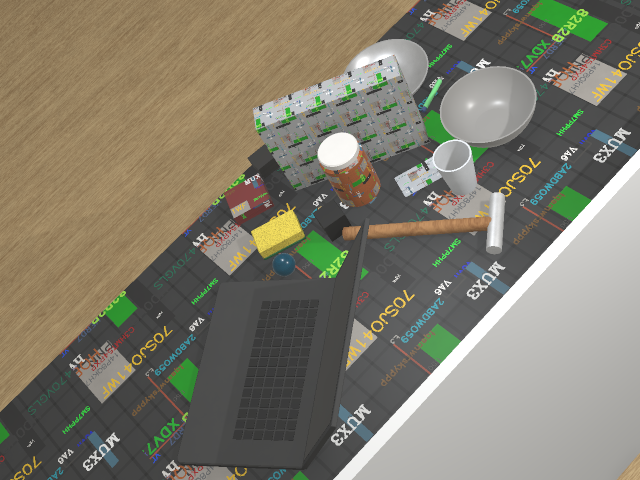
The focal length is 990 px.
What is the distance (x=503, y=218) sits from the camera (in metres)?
1.704

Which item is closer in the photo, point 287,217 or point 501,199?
point 501,199

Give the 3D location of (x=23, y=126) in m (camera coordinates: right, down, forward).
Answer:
(-1.008, -0.386, 3.368)

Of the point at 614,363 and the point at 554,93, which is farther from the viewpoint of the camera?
the point at 554,93

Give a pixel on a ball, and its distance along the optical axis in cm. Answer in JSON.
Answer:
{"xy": [283, 264], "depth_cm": 179.0}

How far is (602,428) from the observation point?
1.835m

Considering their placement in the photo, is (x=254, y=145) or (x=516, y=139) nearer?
(x=516, y=139)

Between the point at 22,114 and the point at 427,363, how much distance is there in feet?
7.350

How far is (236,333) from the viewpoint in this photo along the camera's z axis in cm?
177.8

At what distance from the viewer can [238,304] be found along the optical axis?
181.2 cm

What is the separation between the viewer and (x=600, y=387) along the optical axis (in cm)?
172.9

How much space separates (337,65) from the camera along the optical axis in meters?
2.983

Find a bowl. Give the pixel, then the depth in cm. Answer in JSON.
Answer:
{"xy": [488, 106], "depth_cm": 186.0}

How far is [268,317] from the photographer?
1770mm

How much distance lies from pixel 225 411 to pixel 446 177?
0.557 meters

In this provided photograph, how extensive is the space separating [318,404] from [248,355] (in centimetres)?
21.5

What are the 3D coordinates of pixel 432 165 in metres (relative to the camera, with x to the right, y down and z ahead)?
(0.209, -0.138, 1.839)

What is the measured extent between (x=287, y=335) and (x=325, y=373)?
16.9 cm

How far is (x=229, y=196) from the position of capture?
6.379 feet
